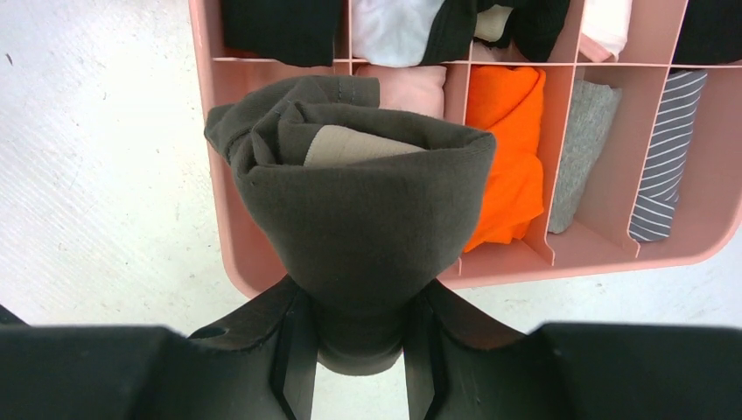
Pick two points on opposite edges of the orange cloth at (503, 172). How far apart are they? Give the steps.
Physical size ≈ 9.5 cm
Edges: (503, 242), (505, 67)
Size in the image = sqrt((505 - 503)^2 + (242 - 67)^2) = 175 px
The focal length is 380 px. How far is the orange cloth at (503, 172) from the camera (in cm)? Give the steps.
Depth = focal length * physical size / size in the image = 380 * 9.5 / 175 = 20.6 cm
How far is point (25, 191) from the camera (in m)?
0.230
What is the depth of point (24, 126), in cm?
21.8
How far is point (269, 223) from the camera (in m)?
0.087
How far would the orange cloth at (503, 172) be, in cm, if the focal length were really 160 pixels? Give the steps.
Depth = focal length * physical size / size in the image = 160 * 9.5 / 175 = 8.7 cm
